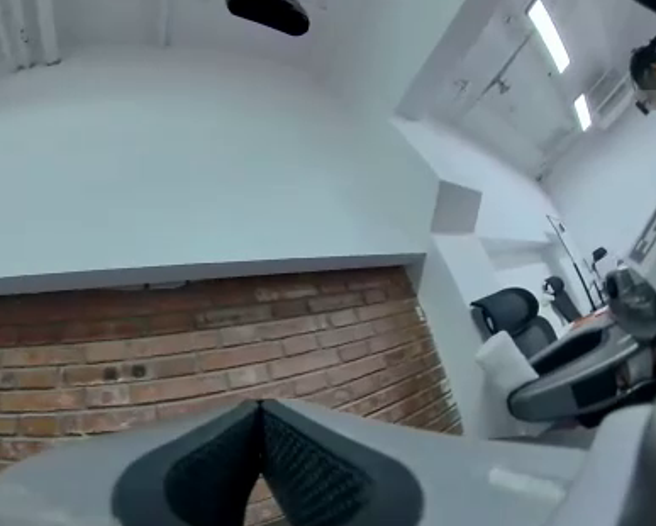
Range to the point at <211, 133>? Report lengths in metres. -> 0.838 metres
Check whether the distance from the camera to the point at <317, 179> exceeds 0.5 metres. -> yep
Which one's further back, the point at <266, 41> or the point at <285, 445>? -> the point at <266, 41>
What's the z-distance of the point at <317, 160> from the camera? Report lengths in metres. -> 1.056 metres
